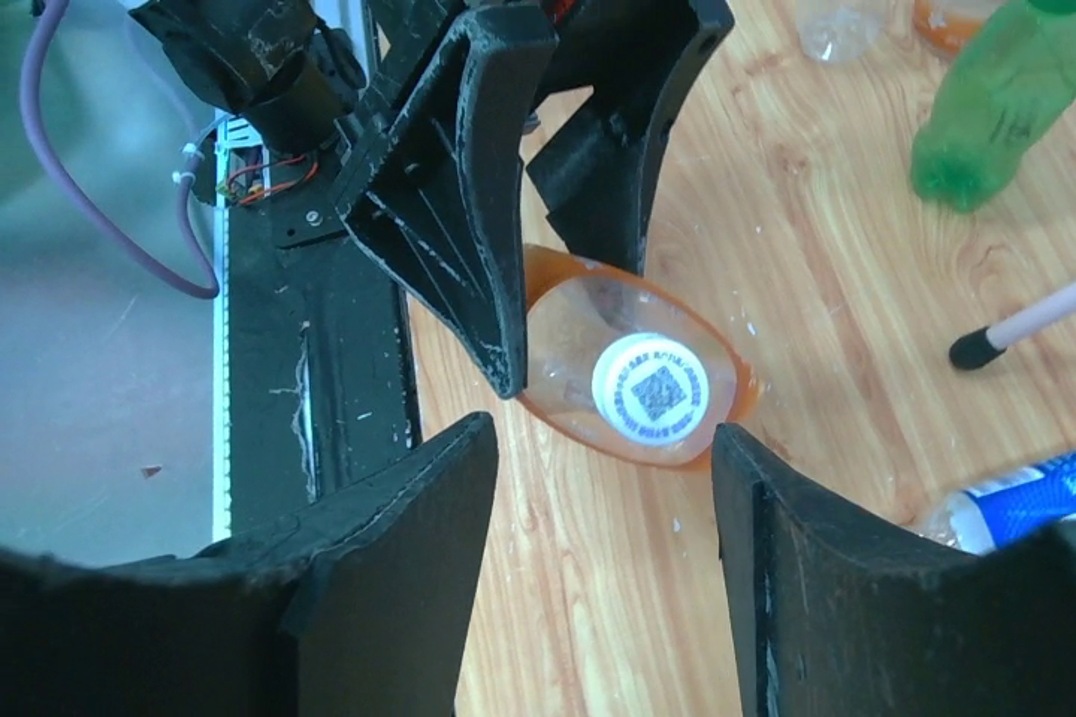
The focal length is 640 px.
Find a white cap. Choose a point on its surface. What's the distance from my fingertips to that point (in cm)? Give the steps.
Where the fingertips would meet: pixel (601, 432), depth ≈ 14.9 cm
White cap: pixel (649, 387), depth ≈ 17.0 cm
Ahead = object depth − fingertip depth = 17.0 − 14.9 = 2.1 cm
Right of the fingertips ≈ 1.2 cm
Down from the fingertips ≈ -0.9 cm
Straight-line distance = √(ahead² + right² + down²) = √(2.1² + 1.2² + (-0.9)²) = 2.6 cm
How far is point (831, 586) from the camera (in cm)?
6.2
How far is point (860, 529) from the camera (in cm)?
8.2
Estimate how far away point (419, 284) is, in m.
0.209
